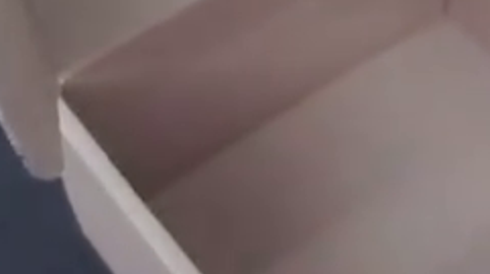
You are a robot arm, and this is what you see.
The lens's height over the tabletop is 345 millimetres.
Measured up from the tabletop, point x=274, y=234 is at 0 millimetres.
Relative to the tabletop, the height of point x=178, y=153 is 18 millimetres.
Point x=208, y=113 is 29 millimetres above the tabletop.
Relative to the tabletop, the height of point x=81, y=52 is 90 millimetres.
